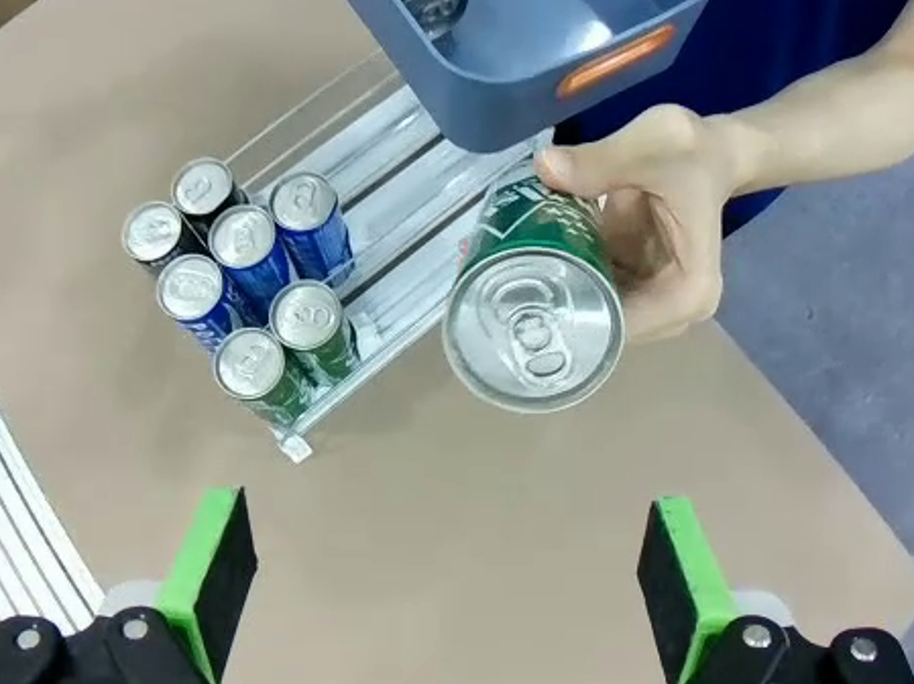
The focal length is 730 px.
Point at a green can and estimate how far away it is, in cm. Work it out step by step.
Location: (306, 318)
Edge pixels: (294, 353), (343, 307)
Size in pixels = √((343 - 294)² + (353 - 307)²) = 67 px
Real size ≈ 4.8 cm
Distance from the camera = focal length × real size / size in pixels = 730 × 4.8 / 67 = 52.3 cm
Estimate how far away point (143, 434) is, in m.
0.633
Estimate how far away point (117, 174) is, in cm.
71.4
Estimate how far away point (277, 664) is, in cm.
57.0
